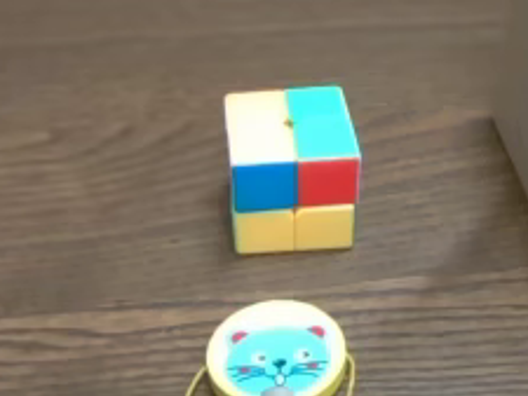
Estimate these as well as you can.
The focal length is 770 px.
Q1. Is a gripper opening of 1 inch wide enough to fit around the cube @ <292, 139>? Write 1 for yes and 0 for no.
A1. 0

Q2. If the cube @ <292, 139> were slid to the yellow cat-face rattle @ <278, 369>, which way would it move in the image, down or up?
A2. down

